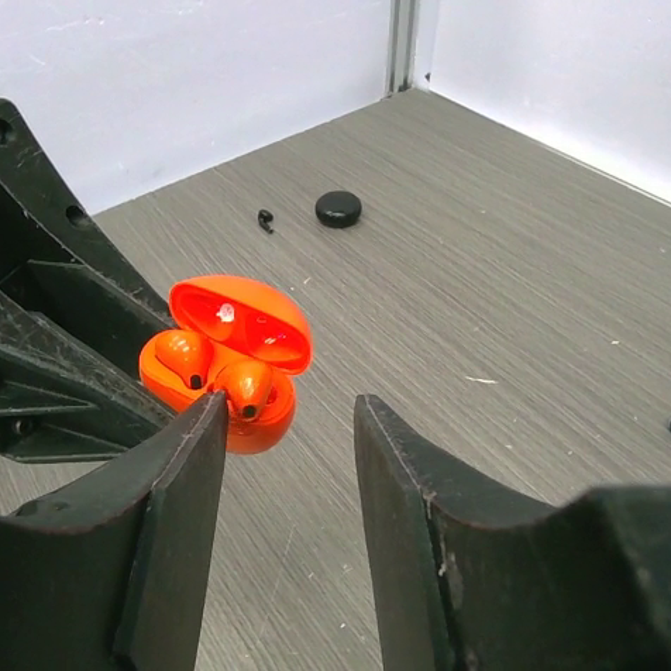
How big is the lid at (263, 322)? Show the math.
Actual size ~ 4.3 cm
Opposite edges: (176, 285), (312, 343)
Size in pixels = sqrt((312 - 176)**2 + (343 - 285)**2) = 148 px
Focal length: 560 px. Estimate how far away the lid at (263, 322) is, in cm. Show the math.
Distance = focal length * actual size / size in pixels = 560 * 4.3 / 148 = 16.3 cm
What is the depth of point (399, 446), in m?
0.103
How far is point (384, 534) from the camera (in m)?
0.093
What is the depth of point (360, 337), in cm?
47.6
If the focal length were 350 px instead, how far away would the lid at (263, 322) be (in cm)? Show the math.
Distance = focal length * actual size / size in pixels = 350 * 4.3 / 148 = 10.2 cm
